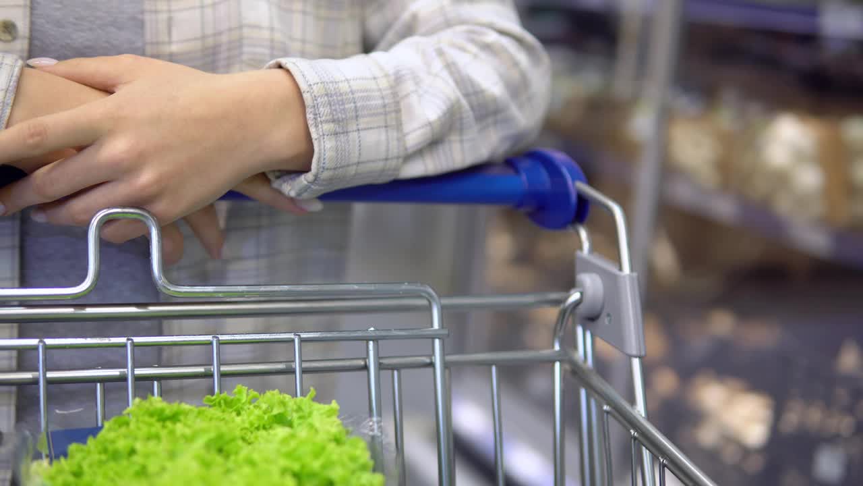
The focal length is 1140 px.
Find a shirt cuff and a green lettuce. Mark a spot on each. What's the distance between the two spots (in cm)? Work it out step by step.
Shirt cuff: pixel (344, 125), depth ≈ 73.6 cm
Green lettuce: pixel (219, 445), depth ≈ 59.0 cm
Difference in the image plane ≈ 18.9 cm
Depth difference = 73.6 − 59.0 = 14.6 cm
Total distance = √(difference in the image plane² + depth difference²) = √(18.9² + 14.6²) = 23.9 cm
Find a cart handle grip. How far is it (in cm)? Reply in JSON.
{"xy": [489, 186], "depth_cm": 78.5}
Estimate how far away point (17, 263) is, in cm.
76.1
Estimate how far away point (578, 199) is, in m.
0.797
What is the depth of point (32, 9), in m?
0.740
